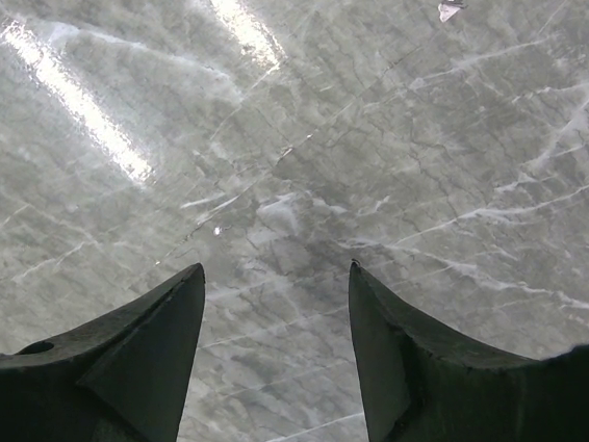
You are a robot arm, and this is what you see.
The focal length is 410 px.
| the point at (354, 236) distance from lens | 8.9 in |
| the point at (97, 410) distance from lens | 2.7 in |
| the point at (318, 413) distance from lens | 9.9 in |
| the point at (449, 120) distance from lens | 8.4 in |
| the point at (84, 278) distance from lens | 8.7 in |
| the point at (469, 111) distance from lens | 8.4 in |
